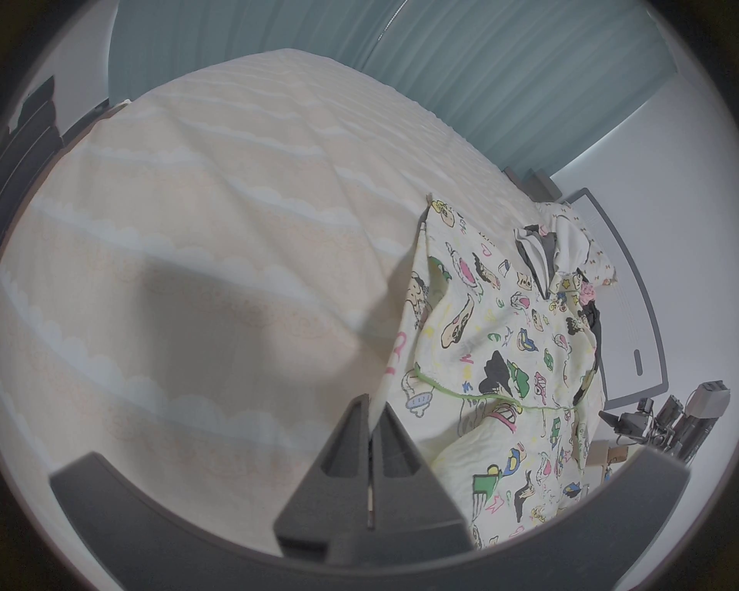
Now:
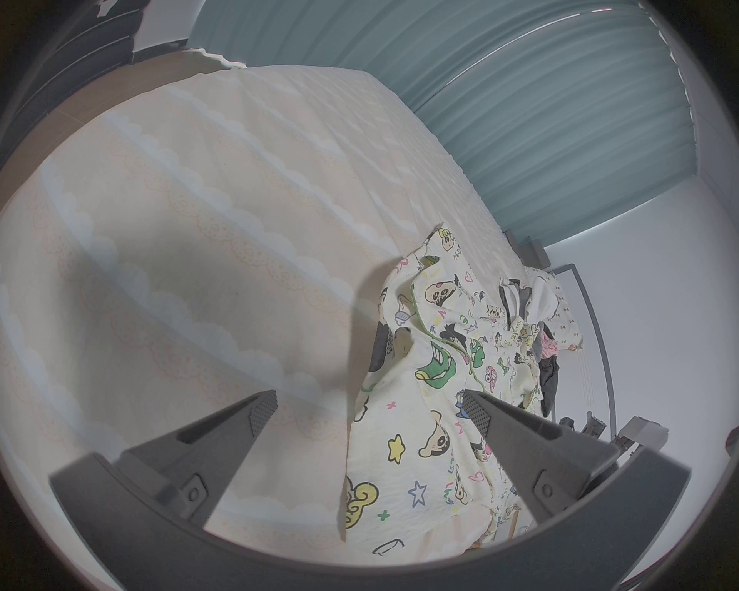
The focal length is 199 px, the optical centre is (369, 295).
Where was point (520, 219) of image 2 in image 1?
[516, 152]
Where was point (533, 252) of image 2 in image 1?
[540, 185]
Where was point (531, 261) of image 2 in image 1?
[540, 194]
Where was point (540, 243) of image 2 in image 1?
[545, 173]
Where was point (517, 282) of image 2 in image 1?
[536, 228]
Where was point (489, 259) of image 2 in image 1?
[494, 210]
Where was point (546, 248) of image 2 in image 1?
[553, 177]
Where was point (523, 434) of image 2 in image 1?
on the gripper
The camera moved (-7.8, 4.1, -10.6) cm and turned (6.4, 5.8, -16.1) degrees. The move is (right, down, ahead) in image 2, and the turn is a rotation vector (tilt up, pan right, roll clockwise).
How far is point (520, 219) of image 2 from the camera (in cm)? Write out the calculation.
In image 1: (516, 152)
Lens distortion: too large to triangulate
Depth by eye ≈ 142.7 cm
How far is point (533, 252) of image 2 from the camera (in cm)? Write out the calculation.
In image 1: (540, 185)
Lens distortion: too large to triangulate
Depth by eye ≈ 153.4 cm
